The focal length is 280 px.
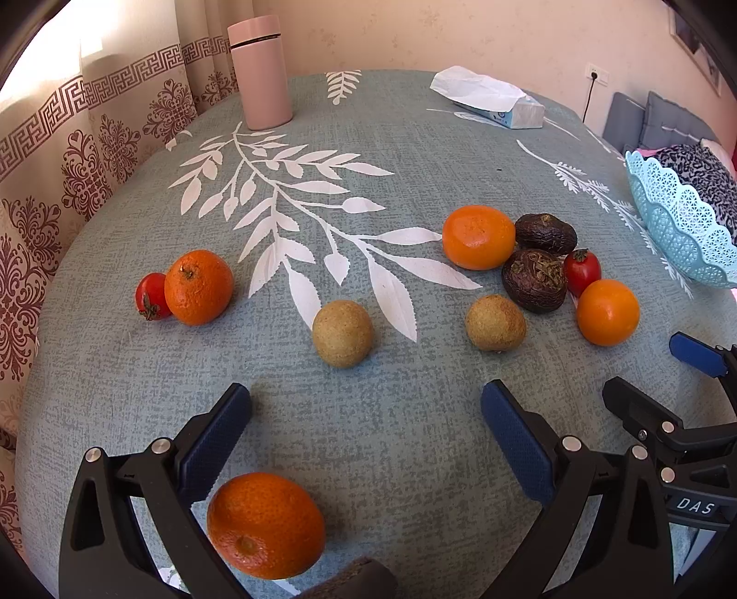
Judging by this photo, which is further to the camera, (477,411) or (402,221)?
(402,221)

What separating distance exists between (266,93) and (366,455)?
1.243 feet

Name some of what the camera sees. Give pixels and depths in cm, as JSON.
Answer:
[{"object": "cherry tomato", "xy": [154, 296], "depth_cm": 12.1}, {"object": "mandarin", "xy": [265, 523], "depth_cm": 5.8}, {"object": "pink tumbler", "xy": [260, 72], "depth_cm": 23.7}]

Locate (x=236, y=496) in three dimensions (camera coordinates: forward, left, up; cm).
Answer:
(6.4, 3.8, -5.8)

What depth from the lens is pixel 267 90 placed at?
0.26 metres

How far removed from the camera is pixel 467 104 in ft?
0.95

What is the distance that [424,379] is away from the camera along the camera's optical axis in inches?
4.54

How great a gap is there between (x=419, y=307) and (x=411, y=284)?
0.01m

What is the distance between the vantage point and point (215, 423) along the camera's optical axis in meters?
0.08

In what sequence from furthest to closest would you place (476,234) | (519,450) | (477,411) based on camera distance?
(476,234) > (477,411) > (519,450)

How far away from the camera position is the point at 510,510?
3.09 inches

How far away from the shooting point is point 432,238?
0.17m

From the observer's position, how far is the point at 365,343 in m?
0.11

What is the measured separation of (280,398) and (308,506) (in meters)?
0.05

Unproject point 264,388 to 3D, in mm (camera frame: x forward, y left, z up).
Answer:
(114, 44, -36)

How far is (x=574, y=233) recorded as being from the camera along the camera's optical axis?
0.13 metres

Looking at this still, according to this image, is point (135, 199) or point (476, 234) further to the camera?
point (135, 199)

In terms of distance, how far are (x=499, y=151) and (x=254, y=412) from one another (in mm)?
313
